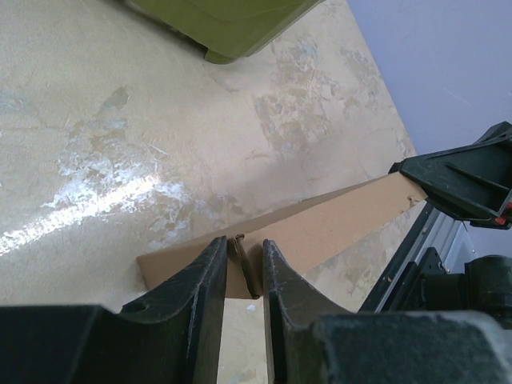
From where the picture was taken, the box at <312, 230> is about 17.6 centimeters away.
The lateral correction needed for the box at <312, 230> is to the right.
